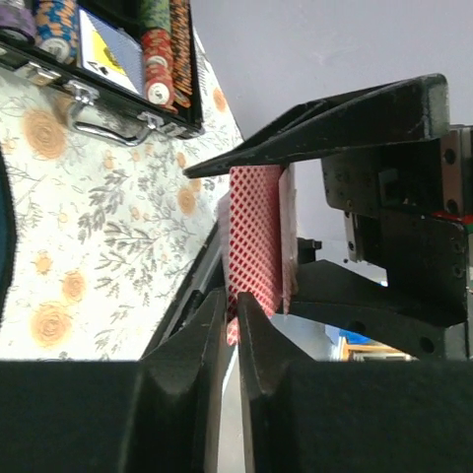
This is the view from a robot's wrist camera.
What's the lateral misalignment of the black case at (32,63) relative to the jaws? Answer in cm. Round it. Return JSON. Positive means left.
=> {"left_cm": 16}
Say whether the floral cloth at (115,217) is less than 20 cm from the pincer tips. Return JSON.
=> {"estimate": false}
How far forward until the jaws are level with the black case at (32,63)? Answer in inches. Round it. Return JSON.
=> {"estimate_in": 10}
